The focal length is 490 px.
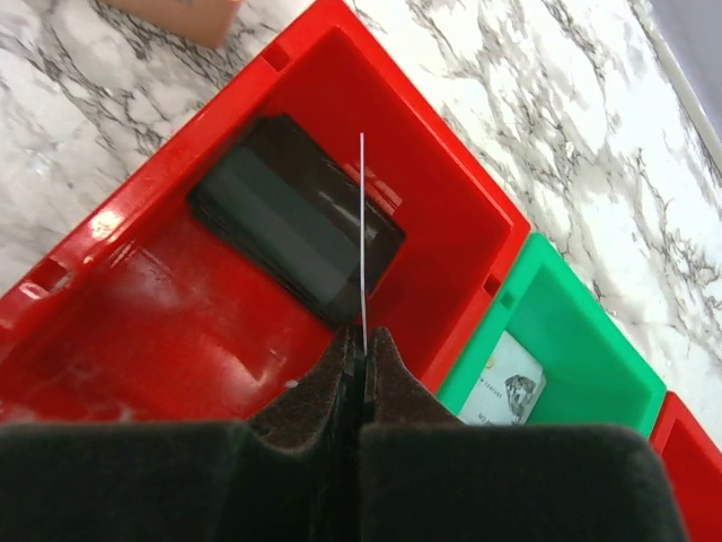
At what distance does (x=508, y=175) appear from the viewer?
0.30m

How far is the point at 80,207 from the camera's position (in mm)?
196

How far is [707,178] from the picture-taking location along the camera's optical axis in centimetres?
41.2

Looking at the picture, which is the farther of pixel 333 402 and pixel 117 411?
pixel 117 411

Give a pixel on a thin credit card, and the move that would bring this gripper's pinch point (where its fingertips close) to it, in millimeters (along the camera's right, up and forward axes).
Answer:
(361,226), offset (-2, 40, 80)

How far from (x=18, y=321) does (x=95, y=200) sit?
9.0cm

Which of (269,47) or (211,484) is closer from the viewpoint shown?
(211,484)

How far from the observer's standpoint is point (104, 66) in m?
0.20

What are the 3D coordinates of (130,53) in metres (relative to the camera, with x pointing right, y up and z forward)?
(-0.095, 0.090, 0.206)

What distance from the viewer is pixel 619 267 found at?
0.35m

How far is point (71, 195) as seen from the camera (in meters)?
0.19

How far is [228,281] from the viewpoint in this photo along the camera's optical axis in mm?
218

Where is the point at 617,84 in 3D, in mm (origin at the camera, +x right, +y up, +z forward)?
(194, 141, 358)

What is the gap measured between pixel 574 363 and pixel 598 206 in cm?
14.0

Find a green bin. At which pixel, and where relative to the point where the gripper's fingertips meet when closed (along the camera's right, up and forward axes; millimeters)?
(581, 340), offset (107, -15, 86)

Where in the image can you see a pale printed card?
(502,385)

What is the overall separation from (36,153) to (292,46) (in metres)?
0.11

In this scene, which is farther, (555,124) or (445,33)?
(555,124)

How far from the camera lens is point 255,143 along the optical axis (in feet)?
0.69

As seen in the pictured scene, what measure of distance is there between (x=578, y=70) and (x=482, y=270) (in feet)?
0.75

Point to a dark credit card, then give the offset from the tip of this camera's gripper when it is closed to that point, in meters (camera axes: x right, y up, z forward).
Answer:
[292,220], offset (-0.032, 0.042, 0.069)
